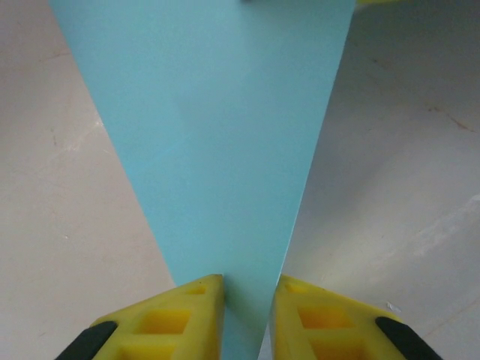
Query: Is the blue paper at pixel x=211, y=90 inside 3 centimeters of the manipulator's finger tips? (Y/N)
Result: N.
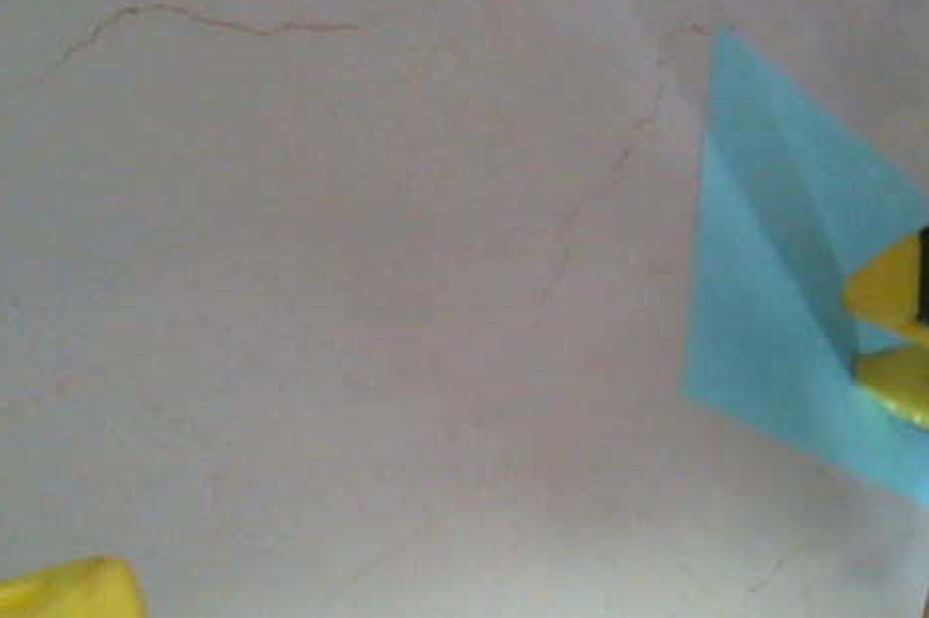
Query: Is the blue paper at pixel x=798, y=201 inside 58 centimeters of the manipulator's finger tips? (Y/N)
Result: Y.
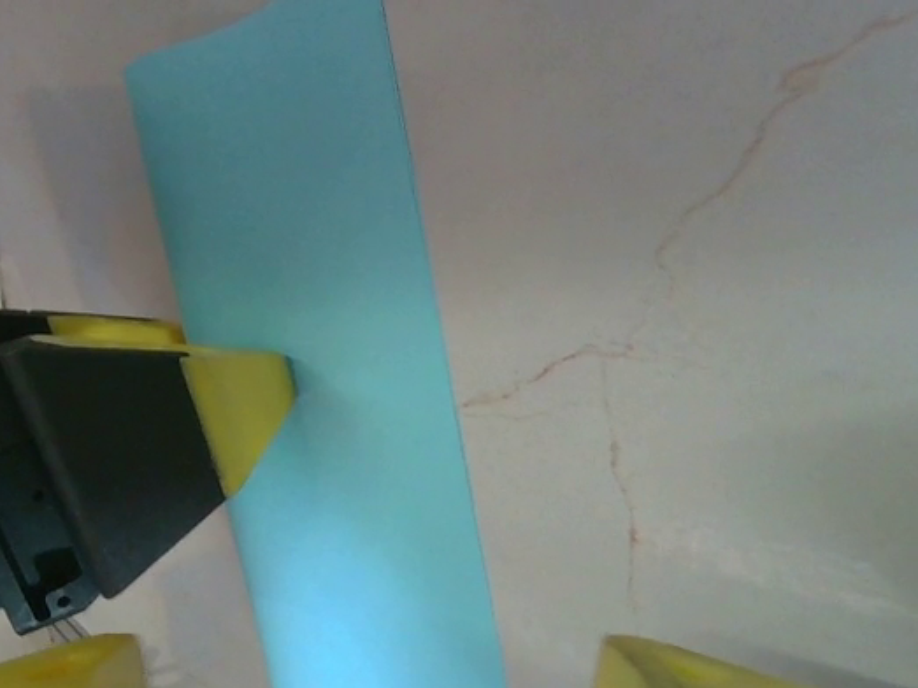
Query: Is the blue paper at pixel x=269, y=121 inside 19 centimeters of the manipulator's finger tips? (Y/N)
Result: Y.
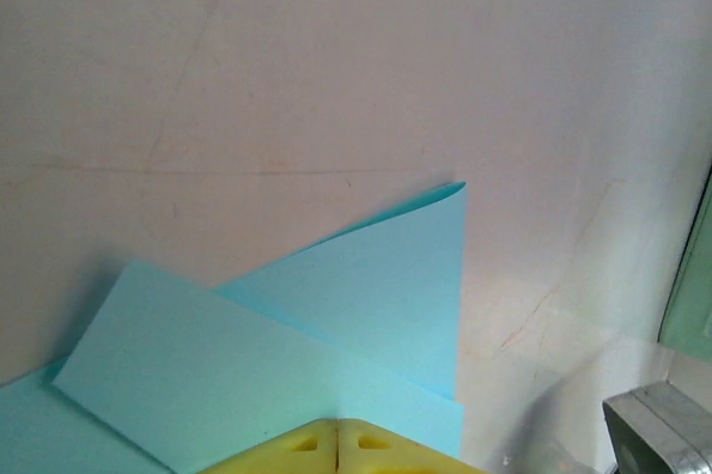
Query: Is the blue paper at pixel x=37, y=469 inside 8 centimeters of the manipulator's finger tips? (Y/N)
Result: Y.
